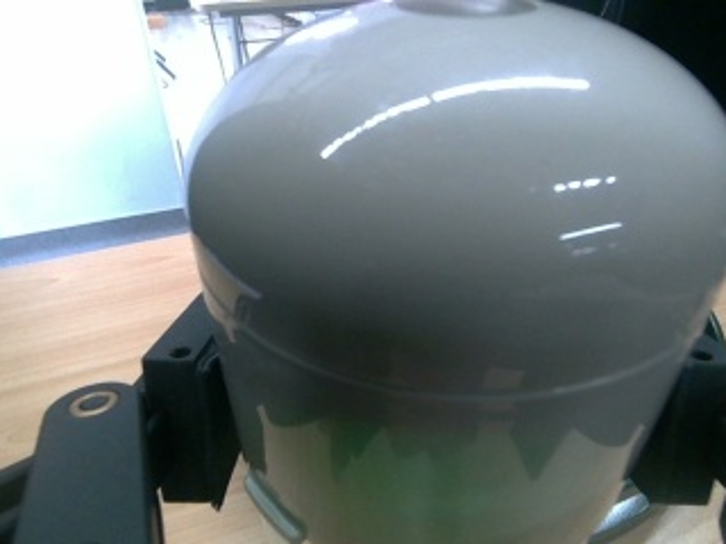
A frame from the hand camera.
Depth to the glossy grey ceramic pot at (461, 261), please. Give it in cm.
4.6 cm.
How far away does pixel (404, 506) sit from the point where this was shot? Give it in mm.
62 mm.
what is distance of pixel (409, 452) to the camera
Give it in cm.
5.7 cm.
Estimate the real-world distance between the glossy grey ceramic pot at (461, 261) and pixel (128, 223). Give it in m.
1.817 m.
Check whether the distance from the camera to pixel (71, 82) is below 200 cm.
Yes.
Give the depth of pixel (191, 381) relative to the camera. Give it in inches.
2.9 in.
